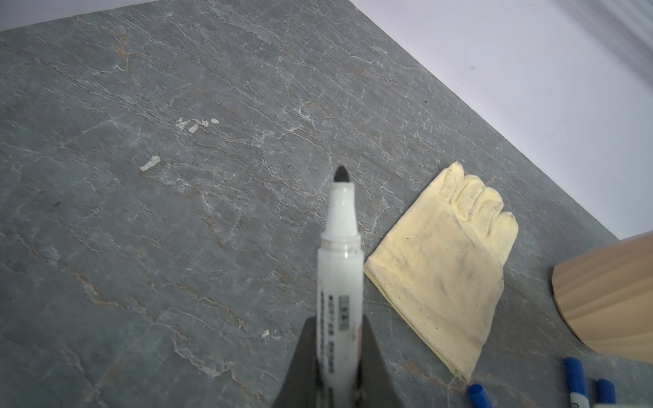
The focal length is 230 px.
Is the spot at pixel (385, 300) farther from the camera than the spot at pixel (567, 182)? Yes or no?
no
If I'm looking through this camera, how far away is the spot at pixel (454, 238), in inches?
roughly 10.8 inches
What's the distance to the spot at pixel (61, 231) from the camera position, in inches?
roughly 6.0 inches
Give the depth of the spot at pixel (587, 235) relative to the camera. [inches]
roughly 16.5 inches
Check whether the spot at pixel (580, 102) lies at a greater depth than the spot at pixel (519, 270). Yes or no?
yes
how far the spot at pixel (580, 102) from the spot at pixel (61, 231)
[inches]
roughly 27.1 inches
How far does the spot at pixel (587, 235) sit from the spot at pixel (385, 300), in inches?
roughly 18.3 inches
